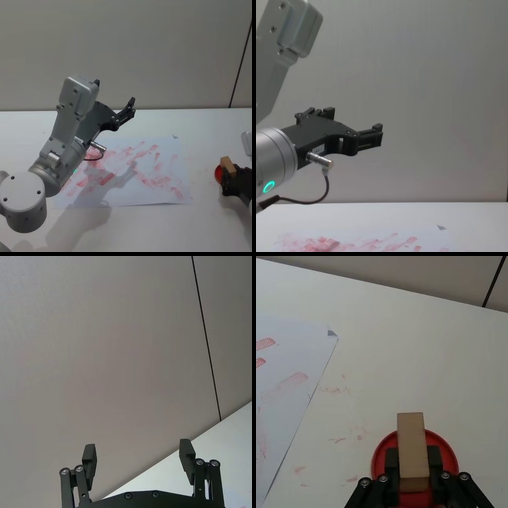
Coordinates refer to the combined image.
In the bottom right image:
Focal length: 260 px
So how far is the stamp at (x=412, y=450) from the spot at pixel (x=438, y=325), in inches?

7

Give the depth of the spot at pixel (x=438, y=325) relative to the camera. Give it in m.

0.30

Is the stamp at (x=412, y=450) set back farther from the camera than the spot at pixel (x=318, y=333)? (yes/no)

No.

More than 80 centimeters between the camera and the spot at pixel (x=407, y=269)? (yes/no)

No.

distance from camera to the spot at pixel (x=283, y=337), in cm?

27

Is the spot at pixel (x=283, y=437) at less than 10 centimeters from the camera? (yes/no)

No.

